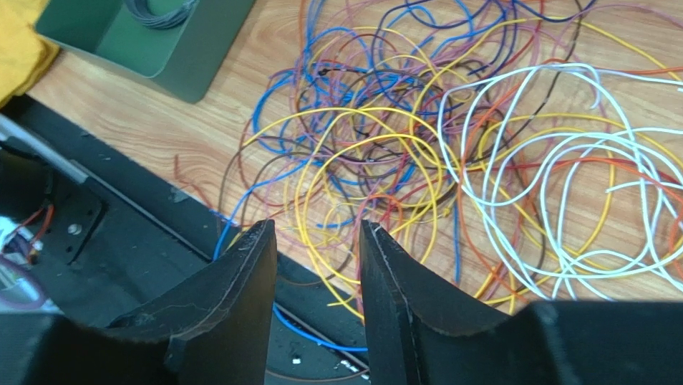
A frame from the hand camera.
Estimate depth: the point at (104, 259). (in inches) A rough figure will do. Answer in a sentence.

The point at (104, 259) appears at a camera distance of 17in.

Please compare the point at (172, 59) and the point at (663, 277) and say which is nearer to the camera. Answer in a sentence.

Depth-wise, of the point at (172, 59) and the point at (663, 277), the nearer is the point at (663, 277).

How much farther than the point at (500, 71) is the point at (347, 45) from the camera? (in inches) A rough figure will do. Answer in a sentence.

The additional distance from the camera to the point at (347, 45), beyond the point at (500, 71), is 2in.

From this vantage point, how far off is the point at (617, 96)? (in inches) A rough figure will do. Answer in a sentence.

The point at (617, 96) has a depth from the camera of 12in.

Please report the distance between the lens and the point at (28, 94). (in inches) A rough figure will do. Answer in a sentence.

The point at (28, 94) sits 21in from the camera.

what's the real distance the point at (104, 259) to the point at (172, 59)
(in inches) A rough figure will do. Answer in a sentence.

A string stretched from the point at (104, 259) to the point at (172, 59) would measure 8in.

